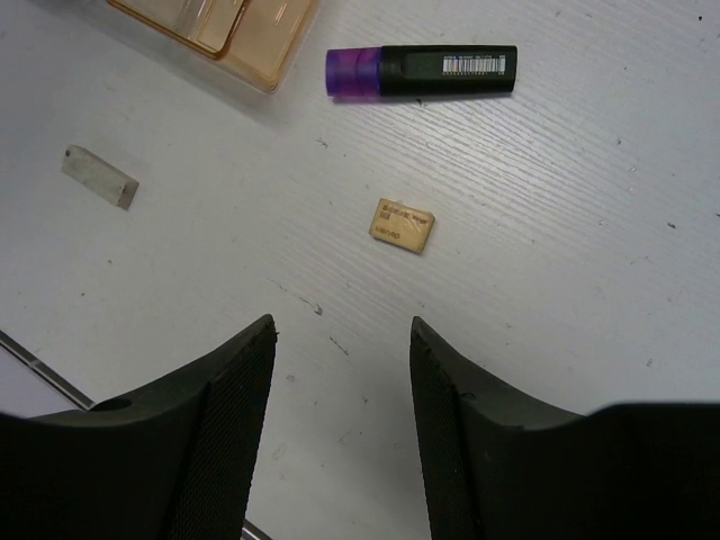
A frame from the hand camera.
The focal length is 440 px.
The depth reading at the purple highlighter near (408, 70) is 24 cm.
